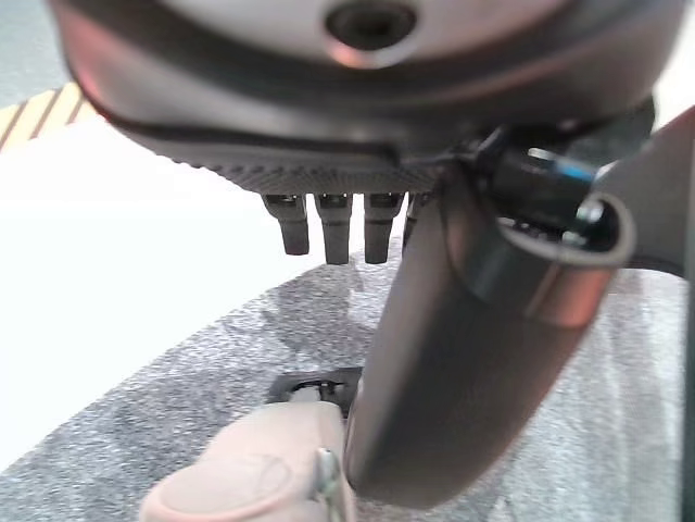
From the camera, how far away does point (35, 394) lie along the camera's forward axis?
0.41 metres

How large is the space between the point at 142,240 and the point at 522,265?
54.3 cm

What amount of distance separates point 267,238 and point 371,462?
1.489 ft

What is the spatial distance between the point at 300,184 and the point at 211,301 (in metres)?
0.43

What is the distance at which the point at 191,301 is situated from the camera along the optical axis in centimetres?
45.7

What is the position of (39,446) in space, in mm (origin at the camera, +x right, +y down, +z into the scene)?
(-395, 210, 393)

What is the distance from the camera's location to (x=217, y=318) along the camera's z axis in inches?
17.95

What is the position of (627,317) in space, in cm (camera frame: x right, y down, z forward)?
(44.1, 7.2, 54.8)

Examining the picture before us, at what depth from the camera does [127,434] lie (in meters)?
0.41

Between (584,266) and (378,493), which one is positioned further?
(378,493)

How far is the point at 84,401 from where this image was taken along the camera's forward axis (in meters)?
0.41

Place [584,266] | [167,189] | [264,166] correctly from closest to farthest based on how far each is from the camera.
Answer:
[584,266], [264,166], [167,189]

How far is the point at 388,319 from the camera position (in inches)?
2.52

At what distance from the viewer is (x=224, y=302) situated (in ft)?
1.52

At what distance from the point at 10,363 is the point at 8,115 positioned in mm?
386

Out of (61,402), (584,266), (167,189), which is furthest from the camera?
(167,189)

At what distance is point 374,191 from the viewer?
0.269 ft

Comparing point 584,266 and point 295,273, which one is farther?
point 295,273

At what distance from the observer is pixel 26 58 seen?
0.52 m

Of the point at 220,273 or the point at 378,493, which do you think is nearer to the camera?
the point at 378,493

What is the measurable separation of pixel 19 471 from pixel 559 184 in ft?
2.00

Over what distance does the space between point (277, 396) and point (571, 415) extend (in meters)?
0.44

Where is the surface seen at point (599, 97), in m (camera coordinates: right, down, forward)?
(0.036, -0.027, 0.050)
